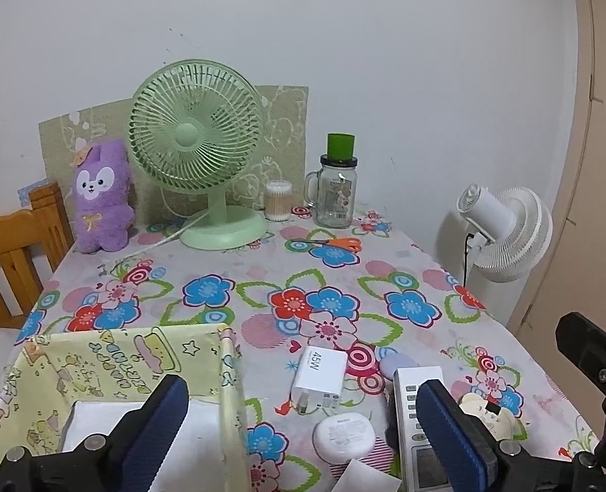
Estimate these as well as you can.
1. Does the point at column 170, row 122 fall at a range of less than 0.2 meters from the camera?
no
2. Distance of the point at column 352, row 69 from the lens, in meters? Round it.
0.63 meters
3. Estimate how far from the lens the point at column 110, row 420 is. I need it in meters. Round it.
0.22 meters
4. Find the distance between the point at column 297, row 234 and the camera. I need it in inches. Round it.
24 inches
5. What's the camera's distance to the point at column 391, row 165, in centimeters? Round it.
77 centimeters
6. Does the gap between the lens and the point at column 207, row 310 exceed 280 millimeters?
yes
